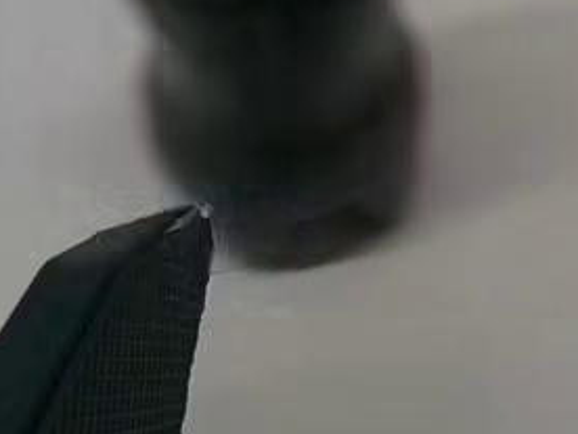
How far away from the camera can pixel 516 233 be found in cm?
16.7

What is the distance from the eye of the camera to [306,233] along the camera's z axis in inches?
6.74

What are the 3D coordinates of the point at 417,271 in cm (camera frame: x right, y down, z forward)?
(2.5, 1.1, 16.3)

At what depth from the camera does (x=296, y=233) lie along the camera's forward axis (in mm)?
171

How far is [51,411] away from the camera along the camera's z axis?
0.067 metres

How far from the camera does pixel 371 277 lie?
0.534 ft

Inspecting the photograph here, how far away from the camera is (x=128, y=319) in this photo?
8.0cm

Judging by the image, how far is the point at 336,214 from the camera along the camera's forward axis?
17.3 centimetres

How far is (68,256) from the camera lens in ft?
0.274

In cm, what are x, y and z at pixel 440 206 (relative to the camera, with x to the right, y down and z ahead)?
(3.2, -0.2, 17.5)

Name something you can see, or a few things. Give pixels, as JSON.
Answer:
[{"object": "drink", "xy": [254, 49]}]
